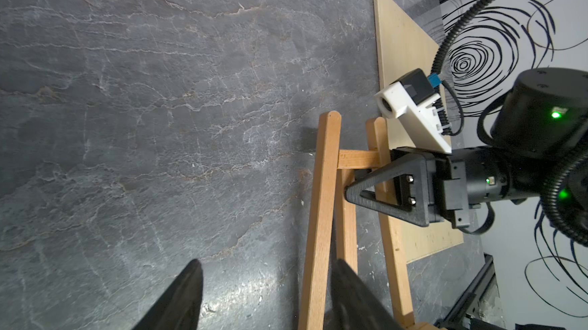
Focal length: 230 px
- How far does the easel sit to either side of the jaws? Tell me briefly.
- Close to 6.8cm right.
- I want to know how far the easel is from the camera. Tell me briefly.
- Depth: 22.4cm.
